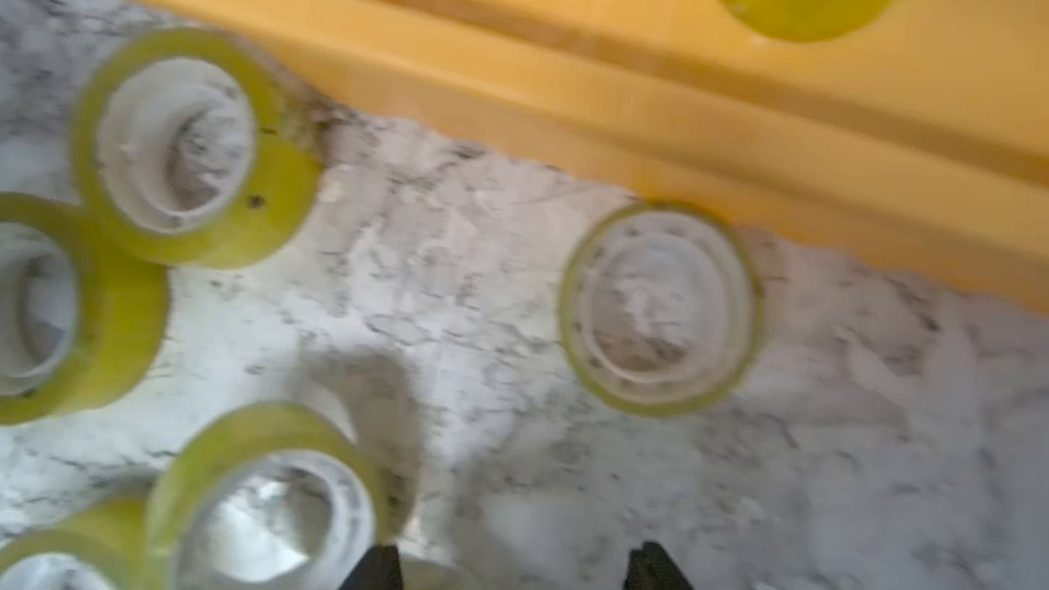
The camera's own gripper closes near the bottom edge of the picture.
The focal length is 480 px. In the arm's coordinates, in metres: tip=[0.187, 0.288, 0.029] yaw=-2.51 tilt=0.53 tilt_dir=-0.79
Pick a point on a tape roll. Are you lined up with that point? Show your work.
Tape roll: pixel (37, 311)
Going straight down, the gripper lands at: (527, 543)
Gap right in the picture ≈ -0.128 m
Gap up in the picture ≈ 0.050 m
Picture right, in the arm's axes = (cos(yaw), sin(yaw)) = (cos(-2.51), sin(-2.51)) = (-0.807, -0.590)
Picture up, in the arm's axes = (-sin(yaw), cos(yaw)) = (0.590, -0.807)
Move = gap right × picture right + gap up × picture up = -0.128 × (-0.807, -0.590) + 0.050 × (0.590, -0.807) = (0.133, 0.035) m
New position = tip + move = (0.187, 0.288) + (0.133, 0.035) = (0.320, 0.323) m
Distance to move = √(0.133² + 0.035²) = 0.138 m
Lined up (within 0.02 m)? 0.138 ≥ 0.02, so no
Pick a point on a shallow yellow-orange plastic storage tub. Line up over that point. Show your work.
Shallow yellow-orange plastic storage tub: pixel (992, 141)
Going straight down, the gripper lands at: (527, 543)
Gap right in the picture ≈ 0.102 m
Gap up in the picture ≈ 0.085 m
Picture right, in the arm's axes = (cos(yaw), sin(yaw)) = (cos(-2.51), sin(-2.51)) = (-0.807, -0.590)
Picture up, in the arm's axes = (-sin(yaw), cos(yaw)) = (0.590, -0.807)
Move = gap right × picture right + gap up × picture up = 0.102 × (-0.807, -0.590) + 0.085 × (0.590, -0.807) = (-0.032, -0.129) m
New position = tip + move = (0.187, 0.288) + (-0.032, -0.129) = (0.155, 0.159) m
Distance to move = √((-0.032)² + (-0.129)²) = 0.133 m
Lined up to begin with (within 0.02 m)? 0.133 ≥ 0.02, so no
